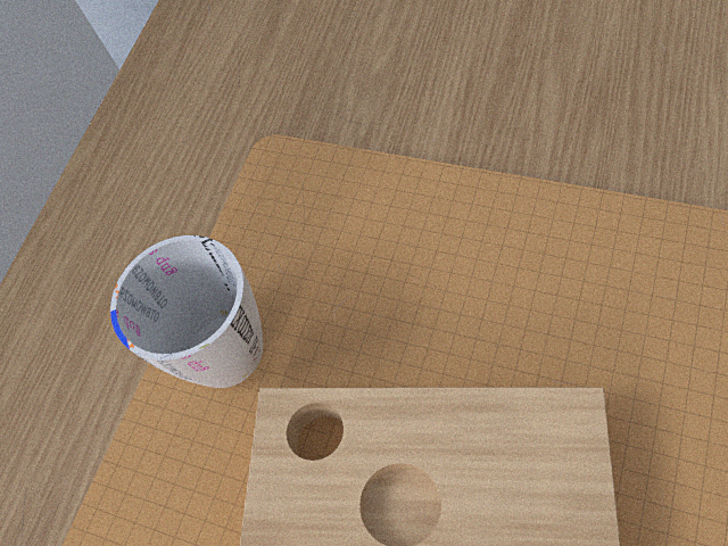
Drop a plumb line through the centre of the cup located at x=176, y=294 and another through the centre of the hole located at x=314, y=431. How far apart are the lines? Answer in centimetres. 9 cm
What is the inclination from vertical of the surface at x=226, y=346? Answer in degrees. 4°
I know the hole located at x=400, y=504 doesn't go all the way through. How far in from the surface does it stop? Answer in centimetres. 1 cm
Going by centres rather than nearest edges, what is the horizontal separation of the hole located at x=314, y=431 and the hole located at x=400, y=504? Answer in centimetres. 6 cm
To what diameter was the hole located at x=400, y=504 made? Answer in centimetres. 4 cm
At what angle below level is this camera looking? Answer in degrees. 60°
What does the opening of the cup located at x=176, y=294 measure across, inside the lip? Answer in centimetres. 7 cm
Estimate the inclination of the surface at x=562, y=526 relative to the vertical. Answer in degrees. 90°
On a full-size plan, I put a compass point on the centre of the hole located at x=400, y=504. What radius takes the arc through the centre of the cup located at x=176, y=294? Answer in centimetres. 15 cm
